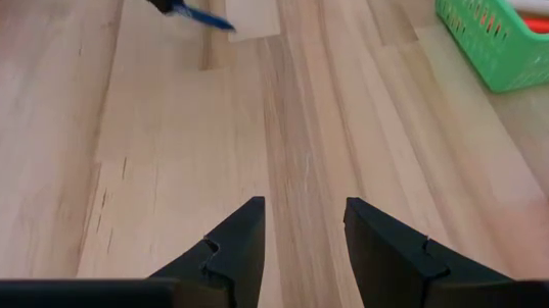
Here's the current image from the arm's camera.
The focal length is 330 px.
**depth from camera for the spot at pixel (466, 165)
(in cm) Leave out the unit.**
18.7

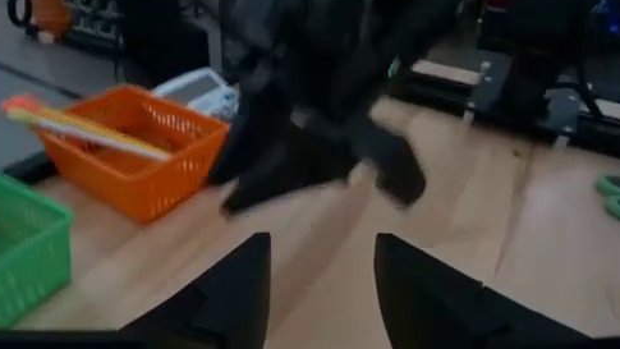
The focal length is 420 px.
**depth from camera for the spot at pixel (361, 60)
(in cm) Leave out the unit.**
25.0

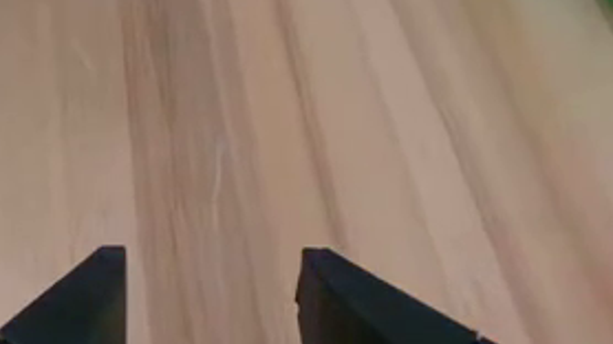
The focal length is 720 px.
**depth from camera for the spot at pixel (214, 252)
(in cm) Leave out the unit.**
18.6

